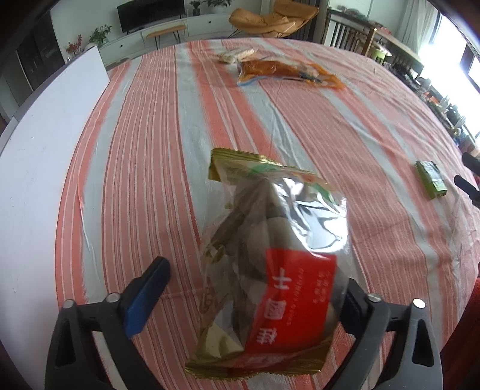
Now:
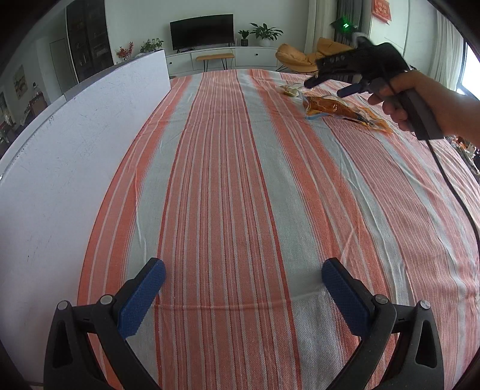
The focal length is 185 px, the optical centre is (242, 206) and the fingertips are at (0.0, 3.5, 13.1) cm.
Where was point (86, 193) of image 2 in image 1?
[42, 216]
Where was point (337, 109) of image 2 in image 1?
[276, 70]
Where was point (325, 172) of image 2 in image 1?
[252, 143]
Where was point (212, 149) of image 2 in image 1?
[139, 141]
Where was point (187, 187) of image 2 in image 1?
[117, 187]
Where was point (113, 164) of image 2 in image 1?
[59, 179]
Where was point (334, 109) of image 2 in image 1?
[273, 70]
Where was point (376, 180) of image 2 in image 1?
[317, 143]
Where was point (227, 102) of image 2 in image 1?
[159, 84]
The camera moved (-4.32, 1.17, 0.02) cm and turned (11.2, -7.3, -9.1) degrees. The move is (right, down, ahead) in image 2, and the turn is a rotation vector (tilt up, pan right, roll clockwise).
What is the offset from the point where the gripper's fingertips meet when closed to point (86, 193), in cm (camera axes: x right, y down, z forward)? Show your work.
Same point in image 1: (42, 216)
Lens distortion: too large to triangulate
Estimated depth: about 11.7 cm
Right of the camera: about -13.5 cm
Down from the camera: about -1.2 cm
From the fingertips = (right, down, depth) - fingertips = (-13.5, -1.2, 11.7) - (0.0, 3.5, 13.1) = (-13.5, -4.7, -1.4) cm
Between the fingers? no
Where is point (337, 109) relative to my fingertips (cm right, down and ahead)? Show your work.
Same point in image 1: (276, 70)
Lens distortion: too large to triangulate
Estimated depth: about 22.9 cm
Right of the camera: about 14.5 cm
Down from the camera: about -15.0 cm
From the fingertips = (right, down, depth) - fingertips = (14.5, -15.0, 22.9) - (0.0, 3.5, 13.1) = (14.5, -18.5, 9.8) cm
Between the fingers? no
